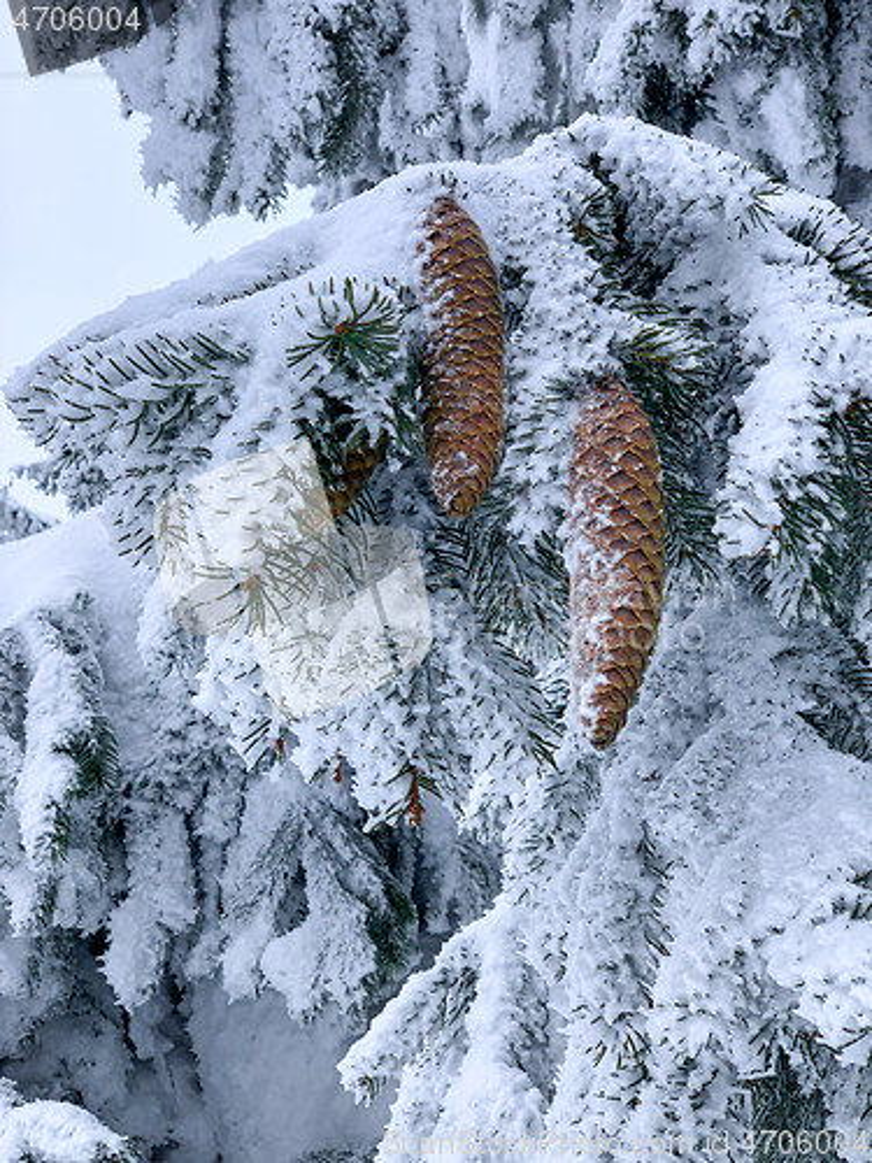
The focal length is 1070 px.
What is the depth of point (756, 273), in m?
0.478
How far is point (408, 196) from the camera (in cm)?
45.6
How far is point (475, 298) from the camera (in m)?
0.423
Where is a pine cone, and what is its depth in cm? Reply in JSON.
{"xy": [615, 557], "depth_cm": 38.2}
